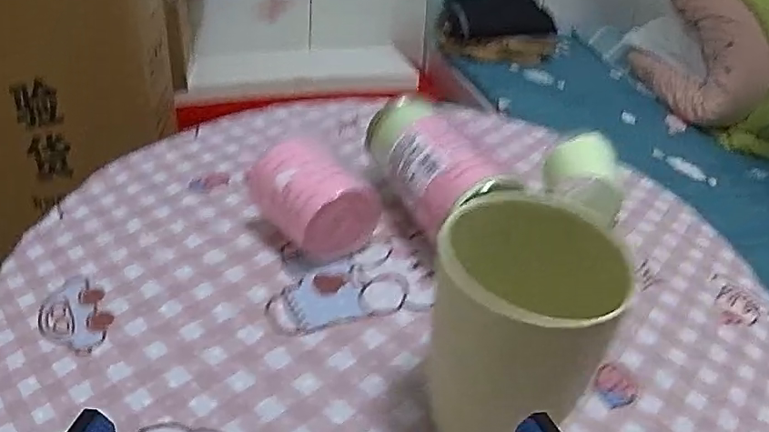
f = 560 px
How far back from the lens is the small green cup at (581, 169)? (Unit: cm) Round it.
36
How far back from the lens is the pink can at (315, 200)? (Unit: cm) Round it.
32
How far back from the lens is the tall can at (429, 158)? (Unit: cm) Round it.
34
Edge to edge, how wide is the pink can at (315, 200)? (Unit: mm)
57
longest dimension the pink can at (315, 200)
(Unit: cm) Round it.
9
